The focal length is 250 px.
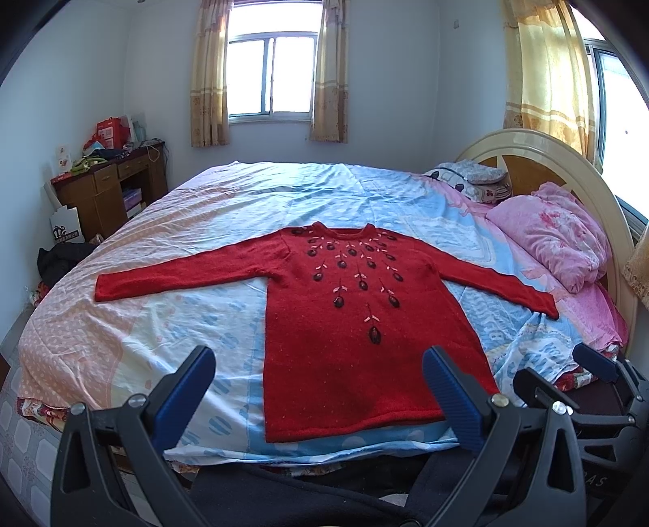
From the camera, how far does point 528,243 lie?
2.247ft

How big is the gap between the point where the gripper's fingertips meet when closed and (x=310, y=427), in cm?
20.6

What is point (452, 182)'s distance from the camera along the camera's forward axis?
1368mm

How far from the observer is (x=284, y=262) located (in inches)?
20.16

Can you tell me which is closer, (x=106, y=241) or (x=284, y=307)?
(x=284, y=307)

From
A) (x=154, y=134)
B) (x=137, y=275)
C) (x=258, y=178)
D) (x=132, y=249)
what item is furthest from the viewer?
(x=154, y=134)

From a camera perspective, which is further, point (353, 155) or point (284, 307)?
point (353, 155)

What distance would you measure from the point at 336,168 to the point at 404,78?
155.2 centimetres

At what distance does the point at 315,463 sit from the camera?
23.5 cm

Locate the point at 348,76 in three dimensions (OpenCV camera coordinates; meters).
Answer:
(0.303, -1.920, 1.789)

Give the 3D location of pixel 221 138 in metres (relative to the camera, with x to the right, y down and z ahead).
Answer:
(-0.937, -1.362, 2.051)

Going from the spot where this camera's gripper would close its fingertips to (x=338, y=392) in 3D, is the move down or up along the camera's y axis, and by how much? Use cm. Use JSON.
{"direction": "down", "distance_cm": 11.8}

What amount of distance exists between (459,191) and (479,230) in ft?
2.153

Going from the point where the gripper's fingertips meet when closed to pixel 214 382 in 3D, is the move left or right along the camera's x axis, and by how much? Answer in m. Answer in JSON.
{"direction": "left", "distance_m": 0.141}

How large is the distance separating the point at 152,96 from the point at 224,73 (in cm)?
87.9

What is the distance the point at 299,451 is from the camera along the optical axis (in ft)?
0.831

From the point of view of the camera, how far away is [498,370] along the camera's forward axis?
32.5 centimetres

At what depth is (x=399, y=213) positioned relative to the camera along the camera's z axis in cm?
83.2

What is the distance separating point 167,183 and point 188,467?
2.866 meters

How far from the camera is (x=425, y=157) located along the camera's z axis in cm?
224.5

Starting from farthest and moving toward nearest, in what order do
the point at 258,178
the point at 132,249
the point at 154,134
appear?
1. the point at 154,134
2. the point at 258,178
3. the point at 132,249

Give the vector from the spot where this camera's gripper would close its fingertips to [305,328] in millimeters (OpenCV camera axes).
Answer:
(-16, 43, 247)

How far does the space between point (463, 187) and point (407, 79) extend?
152.0 centimetres

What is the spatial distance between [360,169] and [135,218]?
1.324 metres

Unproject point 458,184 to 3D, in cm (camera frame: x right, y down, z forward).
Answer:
(90.2, -58.7, 131.4)

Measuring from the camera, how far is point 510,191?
3.783 ft

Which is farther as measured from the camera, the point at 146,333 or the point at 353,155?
the point at 353,155
